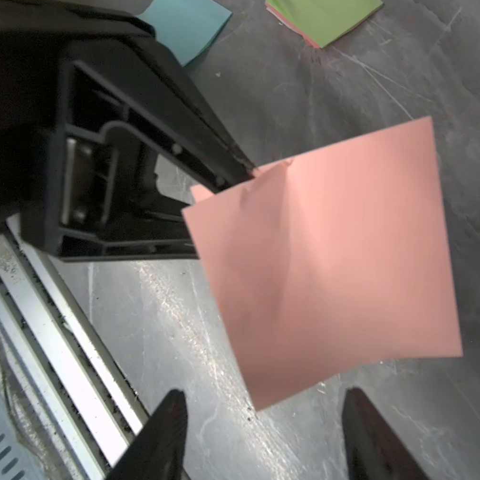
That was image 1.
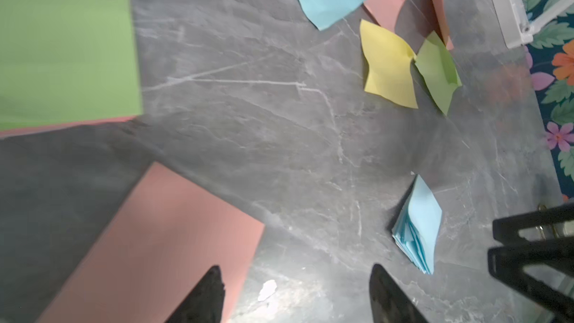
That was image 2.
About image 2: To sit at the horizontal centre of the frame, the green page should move right.
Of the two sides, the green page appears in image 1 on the right.
